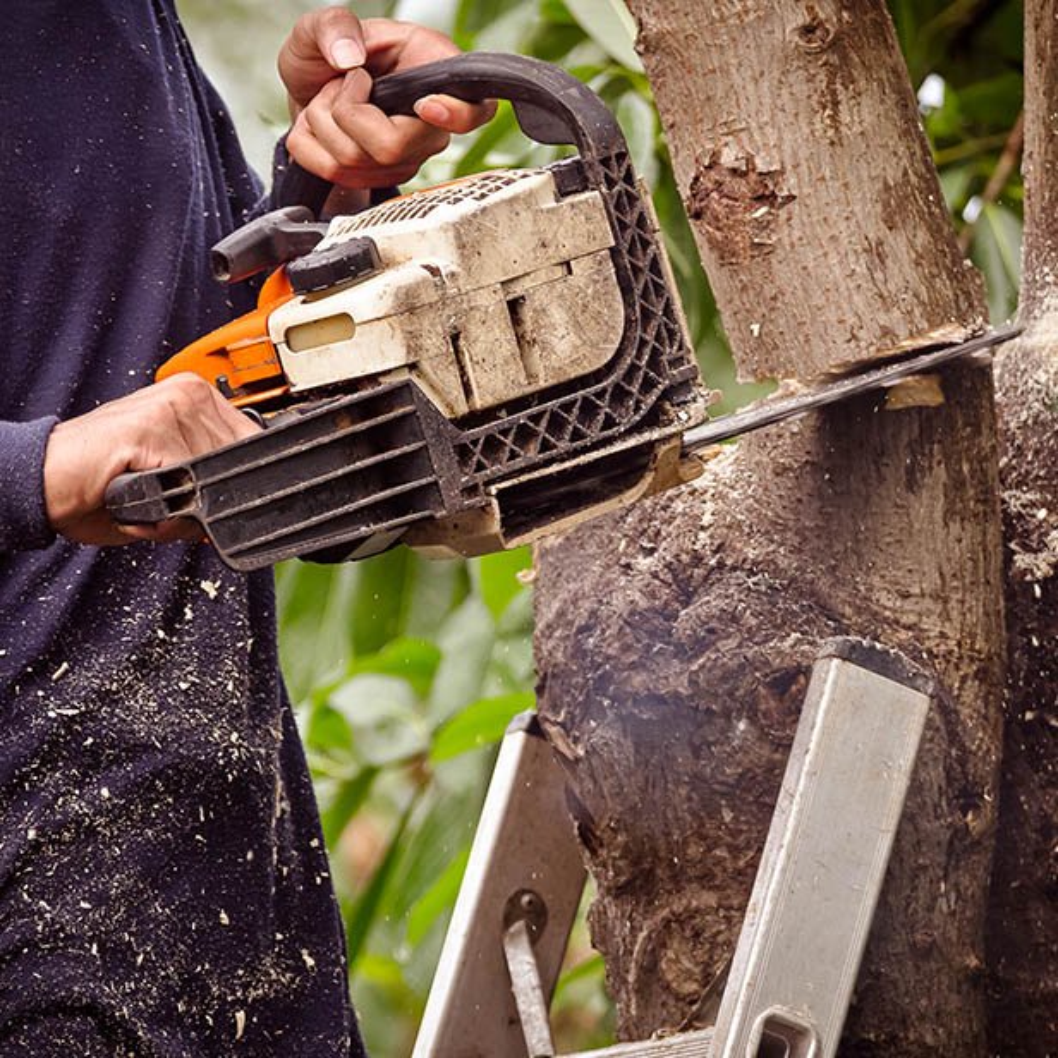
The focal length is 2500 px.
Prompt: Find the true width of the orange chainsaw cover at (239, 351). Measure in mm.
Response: 76 mm

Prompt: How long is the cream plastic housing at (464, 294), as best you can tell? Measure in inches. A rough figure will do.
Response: 8 in

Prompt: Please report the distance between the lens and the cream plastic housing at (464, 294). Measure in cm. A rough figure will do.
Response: 146 cm

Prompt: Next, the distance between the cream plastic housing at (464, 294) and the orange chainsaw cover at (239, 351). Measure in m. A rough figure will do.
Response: 0.16 m

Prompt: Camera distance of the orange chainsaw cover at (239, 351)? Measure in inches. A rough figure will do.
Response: 60 in

